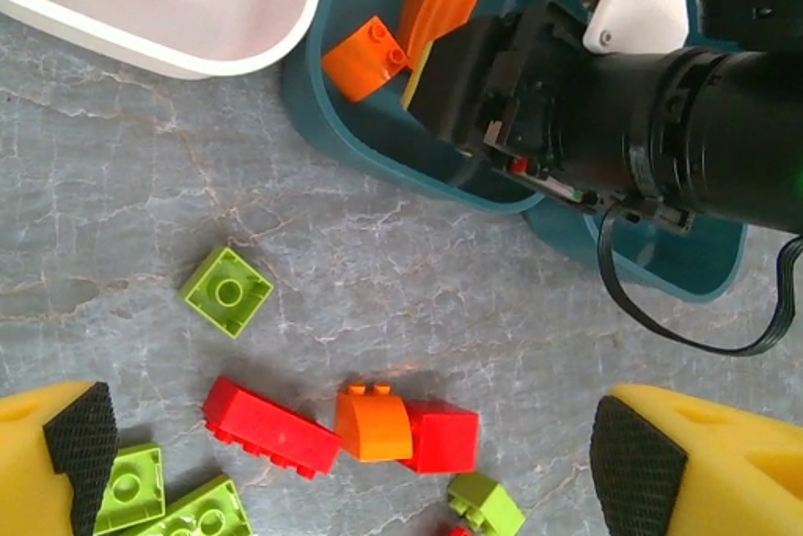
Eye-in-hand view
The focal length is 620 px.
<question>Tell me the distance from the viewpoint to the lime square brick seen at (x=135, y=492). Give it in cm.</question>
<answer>Estimated at 27.8cm.</answer>
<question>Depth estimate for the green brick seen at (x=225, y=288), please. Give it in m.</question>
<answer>Roughly 0.303m from the viewpoint.</answer>
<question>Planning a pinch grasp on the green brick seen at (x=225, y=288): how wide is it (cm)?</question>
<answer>Approximately 3.5cm.</answer>
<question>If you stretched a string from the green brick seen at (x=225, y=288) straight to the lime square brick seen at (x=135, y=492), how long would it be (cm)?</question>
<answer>Around 9.9cm.</answer>
